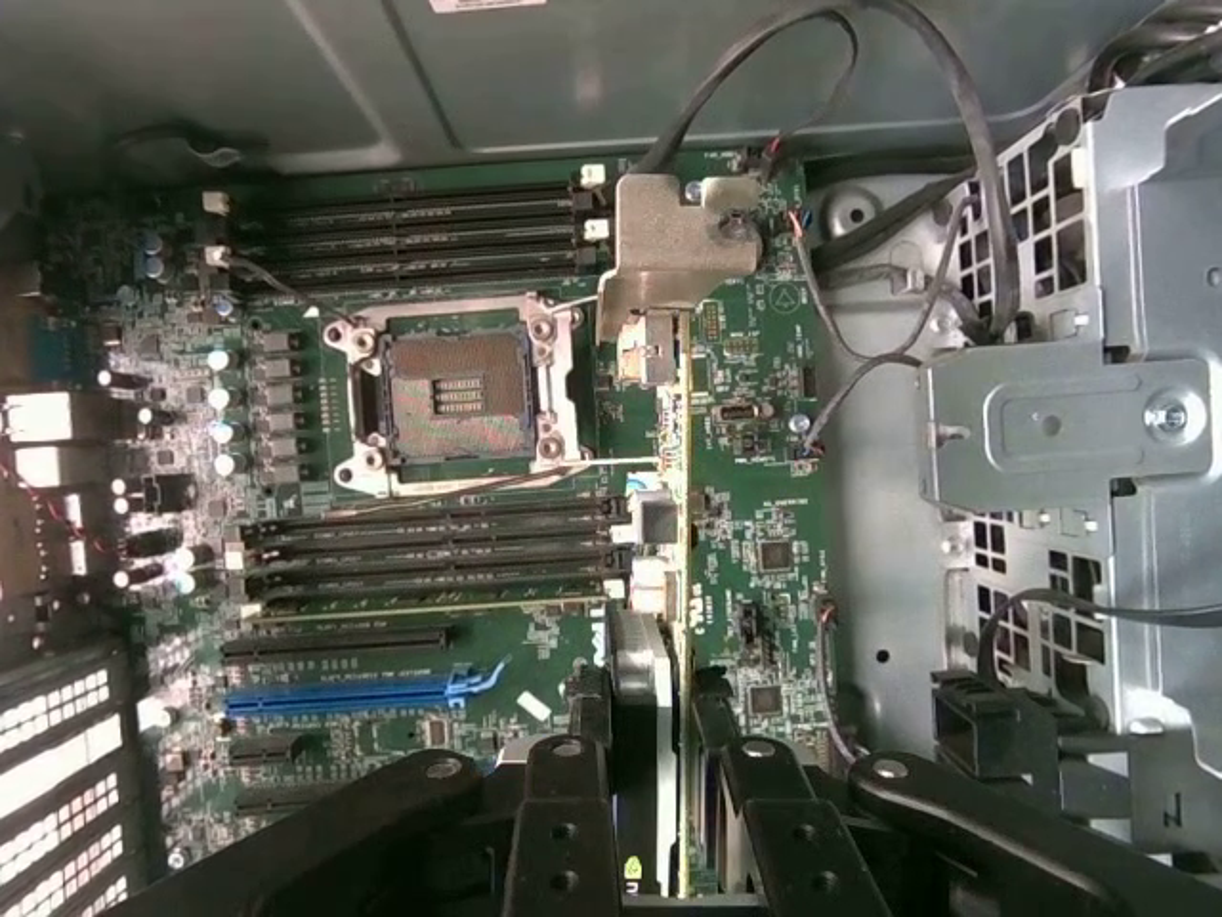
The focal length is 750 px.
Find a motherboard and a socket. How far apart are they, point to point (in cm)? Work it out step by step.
Motherboard: at (764, 554), depth ≈ 30.2 cm
Socket: at (457, 394), depth ≈ 29.7 cm
Difference in the image plane ≈ 13.8 cm
Depth difference = 30.2 − 29.7 = 0.5 cm
Straight-line distance = √(difference in the image plane² + depth difference²) = √(13.8² + 0.5²) = 13.8 cm
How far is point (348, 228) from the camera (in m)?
0.30
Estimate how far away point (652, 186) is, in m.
0.13
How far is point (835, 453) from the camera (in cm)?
31.7
